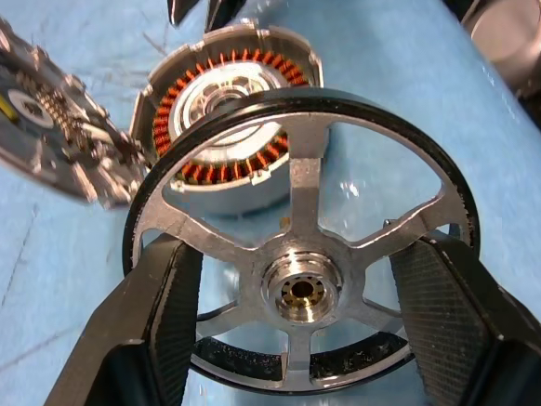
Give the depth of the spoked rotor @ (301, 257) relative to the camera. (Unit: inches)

3.4 in

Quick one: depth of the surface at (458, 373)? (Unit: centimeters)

6.7 cm

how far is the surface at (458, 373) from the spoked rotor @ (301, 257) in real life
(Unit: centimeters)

3.9 cm

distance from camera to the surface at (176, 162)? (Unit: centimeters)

7.9 cm

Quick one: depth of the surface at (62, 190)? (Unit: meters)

0.095 m

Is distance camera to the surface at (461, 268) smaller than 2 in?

nope

